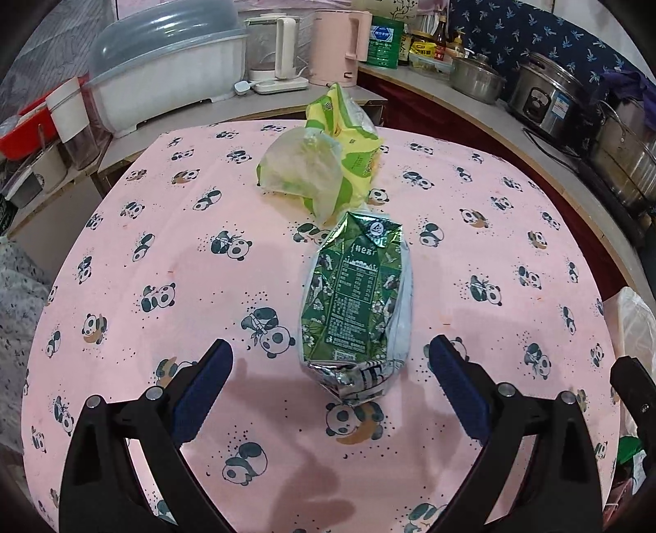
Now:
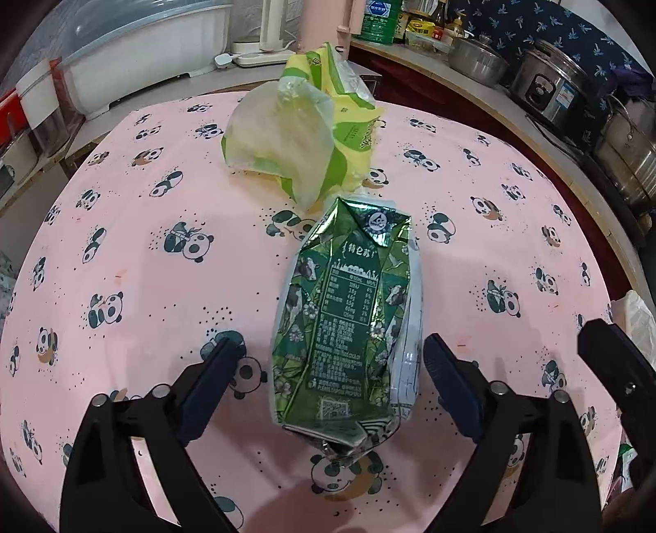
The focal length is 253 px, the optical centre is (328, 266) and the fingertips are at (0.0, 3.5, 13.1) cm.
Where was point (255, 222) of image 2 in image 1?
[284, 232]
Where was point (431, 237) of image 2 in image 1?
[422, 242]
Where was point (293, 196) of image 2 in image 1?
[314, 212]
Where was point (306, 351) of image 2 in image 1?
[325, 317]
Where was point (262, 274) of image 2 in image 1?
[291, 268]
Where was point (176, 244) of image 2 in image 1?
[221, 247]
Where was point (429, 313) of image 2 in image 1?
[419, 298]
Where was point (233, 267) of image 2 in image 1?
[268, 263]
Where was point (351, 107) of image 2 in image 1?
[357, 138]
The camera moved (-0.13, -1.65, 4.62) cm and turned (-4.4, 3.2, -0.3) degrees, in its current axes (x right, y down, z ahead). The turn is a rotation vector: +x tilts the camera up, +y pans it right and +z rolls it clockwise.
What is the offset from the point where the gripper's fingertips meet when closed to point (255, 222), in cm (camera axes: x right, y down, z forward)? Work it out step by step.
Same point in image 1: (284, 232)
Lens distortion: too large to triangulate
Depth by eye ≈ 15.6 cm
Right of the camera ≈ -4.7 cm
Down from the camera ≈ -2.8 cm
From the fingertips = (right, down, depth) − fingertips = (-4.7, -2.8, 15.6) − (0.0, 3.5, 13.1) = (-4.7, -6.3, 2.5) cm
Between the fingers? no
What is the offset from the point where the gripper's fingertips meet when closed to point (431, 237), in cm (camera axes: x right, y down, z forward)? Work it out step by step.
Same point in image 1: (422, 242)
Lens distortion: small
With the camera's turn undone = (422, 242) rotated by (4.4, -3.2, 0.3) degrees = (407, 223)
Parallax in x = 407 − 431 = -24 px
Pixels from centre = 407 − 328 = 79 px
Depth = (focal length × move right − pixels from centre × move ahead) / parallax = (253 × (-0.13) − 79 × 4.62) / (-24) = (-32.89 − 364.98) / (-24) = -397.87 / (-24) = 16.6 cm
Right of the camera ≈ 7.1 cm
Down from the camera ≈ -2.0 cm
From the fingertips = (right, down, depth) − fingertips = (7.1, -2.0, 16.6) − (0.0, 3.5, 13.1) = (7.1, -5.5, 3.5) cm
Between the fingers? no
